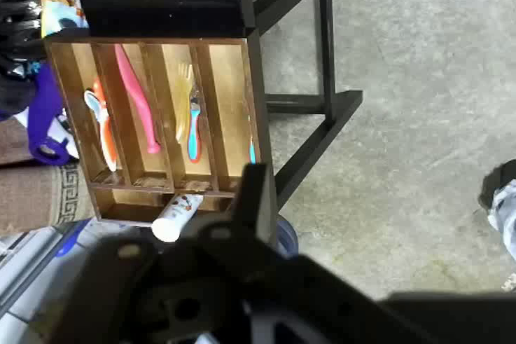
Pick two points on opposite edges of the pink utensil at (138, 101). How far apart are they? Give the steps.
Physical span ≈ 17.3 cm
Edge pixels: (118, 44), (156, 152)
Span in pixels = sqrt((156 - 118)^2 + (152 - 44)^2) = 114 px
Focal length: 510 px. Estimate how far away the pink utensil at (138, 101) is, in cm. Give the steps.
Depth = focal length * physical span / span in pixels = 510 * 17.3 / 114 = 77.4 cm
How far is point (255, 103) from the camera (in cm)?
68.5
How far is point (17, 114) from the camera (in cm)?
116.7
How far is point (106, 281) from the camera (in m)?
0.097
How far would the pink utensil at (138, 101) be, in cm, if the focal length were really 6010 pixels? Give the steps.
Depth = focal length * physical span / span in pixels = 6010 * 17.3 / 114 = 912.0 cm
